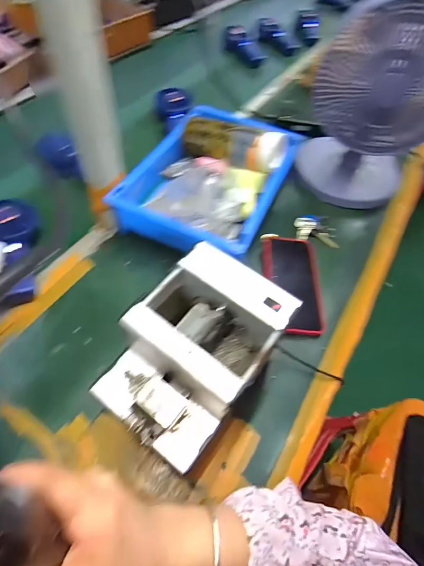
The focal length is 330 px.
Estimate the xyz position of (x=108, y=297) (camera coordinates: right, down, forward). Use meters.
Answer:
(-0.151, 0.021, 0.472)

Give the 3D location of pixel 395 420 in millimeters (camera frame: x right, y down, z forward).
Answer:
(337, 252, 597)

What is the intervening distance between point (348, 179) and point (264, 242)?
0.25m

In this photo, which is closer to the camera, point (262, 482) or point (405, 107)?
point (262, 482)

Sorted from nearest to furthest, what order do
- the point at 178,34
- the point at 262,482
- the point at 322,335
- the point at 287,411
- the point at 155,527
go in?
the point at 155,527 < the point at 262,482 < the point at 287,411 < the point at 322,335 < the point at 178,34

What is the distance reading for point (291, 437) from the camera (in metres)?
0.39

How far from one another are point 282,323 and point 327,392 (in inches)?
6.79

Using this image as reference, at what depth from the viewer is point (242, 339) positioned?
381 millimetres

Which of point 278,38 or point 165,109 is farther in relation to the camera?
point 278,38

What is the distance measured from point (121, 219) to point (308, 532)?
0.43m

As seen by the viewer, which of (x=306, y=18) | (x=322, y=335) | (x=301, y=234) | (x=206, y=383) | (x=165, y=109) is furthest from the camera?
(x=306, y=18)

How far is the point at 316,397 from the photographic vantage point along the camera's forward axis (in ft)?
1.37

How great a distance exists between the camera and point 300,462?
1.241ft

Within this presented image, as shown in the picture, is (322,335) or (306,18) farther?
(306,18)

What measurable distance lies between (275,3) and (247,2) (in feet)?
0.32

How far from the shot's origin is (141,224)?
0.48 meters

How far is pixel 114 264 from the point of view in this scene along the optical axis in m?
0.50

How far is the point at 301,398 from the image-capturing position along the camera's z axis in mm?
415

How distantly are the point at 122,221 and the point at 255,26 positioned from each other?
2.878 feet

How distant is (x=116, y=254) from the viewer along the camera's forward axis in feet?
1.68

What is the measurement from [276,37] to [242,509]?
117.4 cm

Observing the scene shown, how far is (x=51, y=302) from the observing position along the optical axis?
18.04 inches

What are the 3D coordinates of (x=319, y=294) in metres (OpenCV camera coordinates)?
(0.160, 0.017, 0.486)
